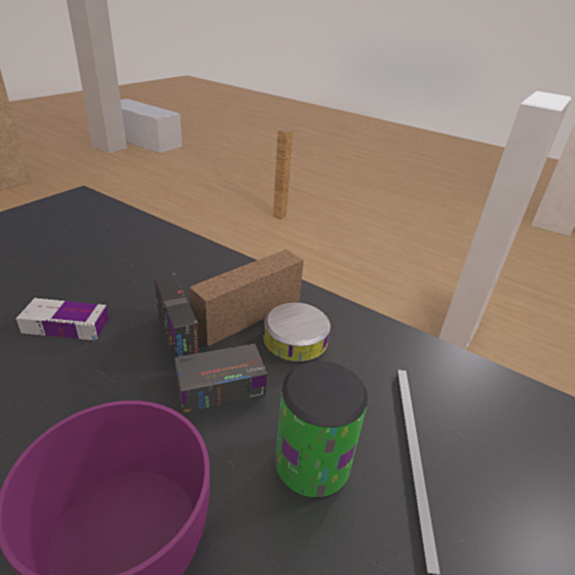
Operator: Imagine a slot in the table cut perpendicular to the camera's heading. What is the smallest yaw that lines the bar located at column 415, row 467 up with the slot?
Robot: 84 deg.
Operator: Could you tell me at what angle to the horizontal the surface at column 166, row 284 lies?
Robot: 0 deg.
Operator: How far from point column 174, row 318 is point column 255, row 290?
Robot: 119 millimeters.
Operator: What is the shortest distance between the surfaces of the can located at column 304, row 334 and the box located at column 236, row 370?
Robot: 28 millimeters.
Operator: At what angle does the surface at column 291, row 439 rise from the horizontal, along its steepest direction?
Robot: 90 deg.
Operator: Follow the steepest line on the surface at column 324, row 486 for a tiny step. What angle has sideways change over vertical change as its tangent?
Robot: 0 deg.
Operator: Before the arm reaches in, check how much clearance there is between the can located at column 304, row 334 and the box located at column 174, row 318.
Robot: 87 millimeters.
